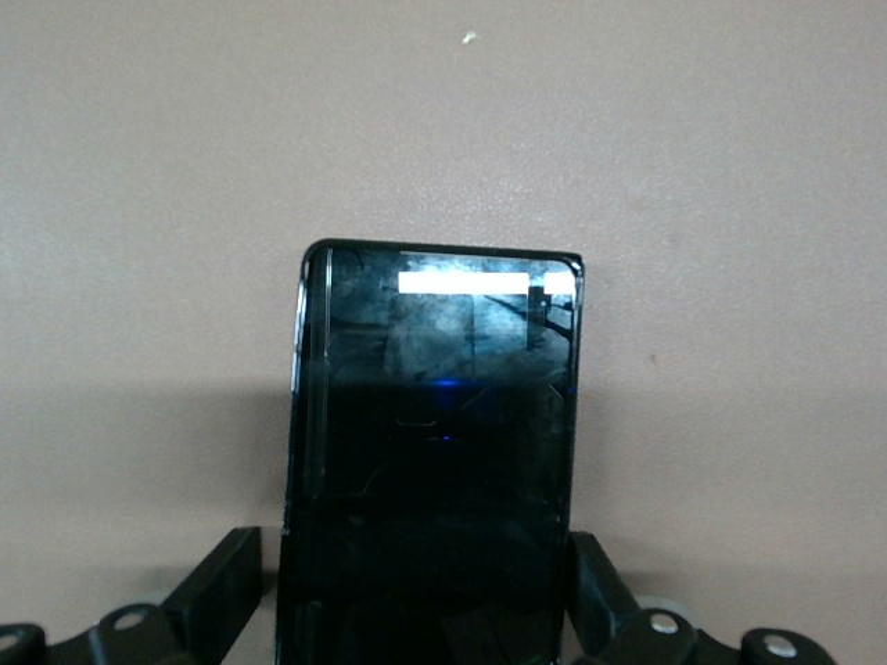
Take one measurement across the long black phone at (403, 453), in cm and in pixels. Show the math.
True size ~ 6.9 cm
Endpoints: (288, 452), (572, 455)
Apparent size = sqrt((572 - 288)**2 + (455 - 452)**2) = 284 px
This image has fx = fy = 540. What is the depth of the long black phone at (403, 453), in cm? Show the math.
Distance from the camera = focal length * true size / apparent size = 540 * 6.9 / 284 = 13.1 cm
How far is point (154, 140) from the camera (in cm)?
14.3
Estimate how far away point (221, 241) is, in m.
0.14
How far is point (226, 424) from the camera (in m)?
0.14
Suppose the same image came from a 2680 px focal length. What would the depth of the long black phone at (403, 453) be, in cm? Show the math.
Distance from the camera = focal length * true size / apparent size = 2680 * 6.9 / 284 = 65.1 cm
